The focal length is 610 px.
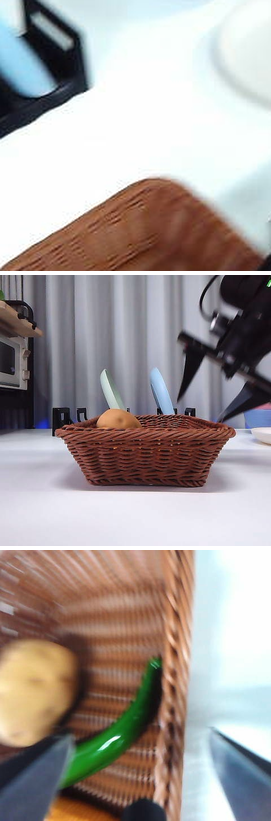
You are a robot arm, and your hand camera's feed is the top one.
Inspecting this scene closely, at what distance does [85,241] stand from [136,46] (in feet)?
1.052

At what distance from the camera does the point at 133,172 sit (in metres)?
0.632

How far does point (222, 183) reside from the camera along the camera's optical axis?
618mm

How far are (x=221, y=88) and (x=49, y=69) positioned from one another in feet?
0.646

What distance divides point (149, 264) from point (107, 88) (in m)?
0.242

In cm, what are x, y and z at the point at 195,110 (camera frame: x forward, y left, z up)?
(68.4, -6.5, 2.7)

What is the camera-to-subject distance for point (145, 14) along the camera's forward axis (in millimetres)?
800

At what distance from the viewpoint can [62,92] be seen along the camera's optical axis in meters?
0.686

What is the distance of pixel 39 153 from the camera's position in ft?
2.144

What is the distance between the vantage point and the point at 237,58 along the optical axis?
72.6 cm

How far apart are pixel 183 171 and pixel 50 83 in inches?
6.46

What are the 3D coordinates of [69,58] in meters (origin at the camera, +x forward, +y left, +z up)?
(0.679, 0.072, 0.084)

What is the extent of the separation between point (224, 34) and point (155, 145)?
0.172 m

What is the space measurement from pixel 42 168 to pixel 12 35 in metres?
0.150

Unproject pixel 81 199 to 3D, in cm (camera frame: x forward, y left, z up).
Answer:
(61.2, 5.3, -6.5)

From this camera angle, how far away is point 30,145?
26.04 inches

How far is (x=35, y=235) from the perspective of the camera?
58.6 centimetres

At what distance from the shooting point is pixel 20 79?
0.593 m
